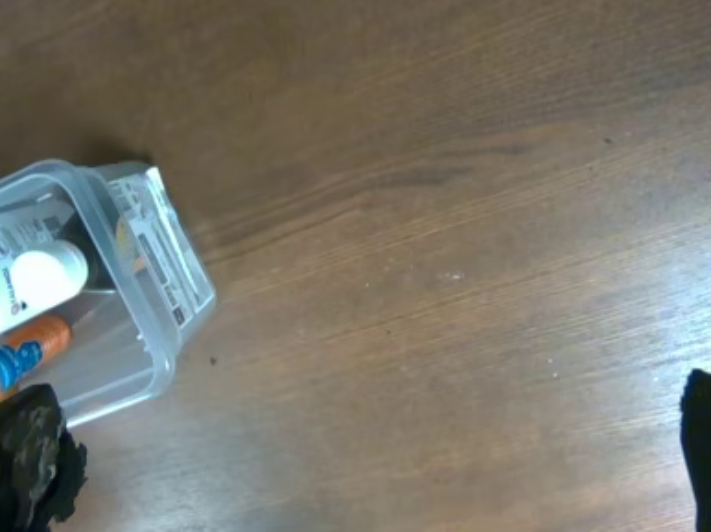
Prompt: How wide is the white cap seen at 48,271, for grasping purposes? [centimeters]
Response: 3.5

